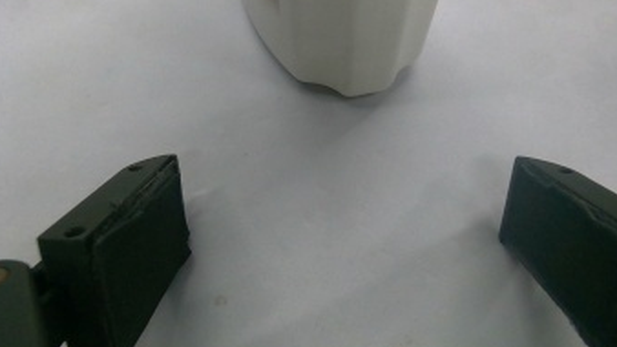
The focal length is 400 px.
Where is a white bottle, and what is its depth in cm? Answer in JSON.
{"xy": [340, 15], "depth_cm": 9.7}
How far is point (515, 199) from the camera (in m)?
0.09
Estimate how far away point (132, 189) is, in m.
0.08
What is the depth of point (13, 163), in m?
0.11
